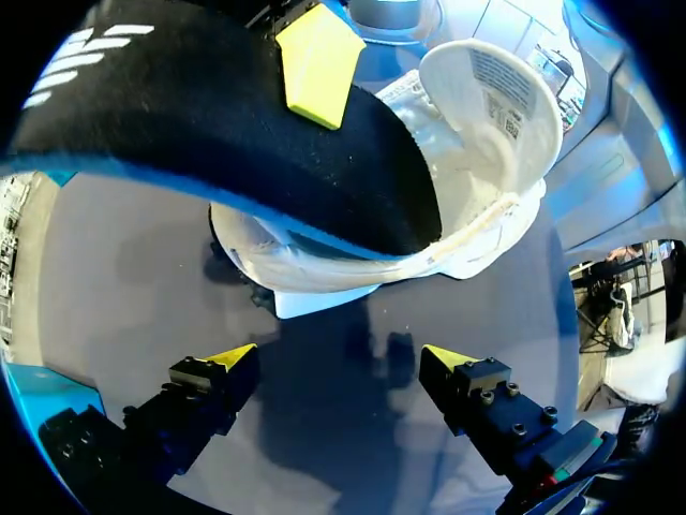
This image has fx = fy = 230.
<question>Pick the farther one: pixel (490, 352) or pixel (384, 435). Use a full sentence.</question>
<answer>Of pixel (490, 352) and pixel (384, 435), the one sitting further away is pixel (490, 352).</answer>
<question>Can you measure pixel (356, 334) to pixel (241, 369)? Use a full sentence.</question>
<answer>The 3D distance between pixel (356, 334) and pixel (241, 369) comes to 0.100 m.</answer>
<question>Am I right that pixel (199, 273) is closer to the camera than pixel (227, 366), or not? Return a boolean.</question>
<answer>false</answer>
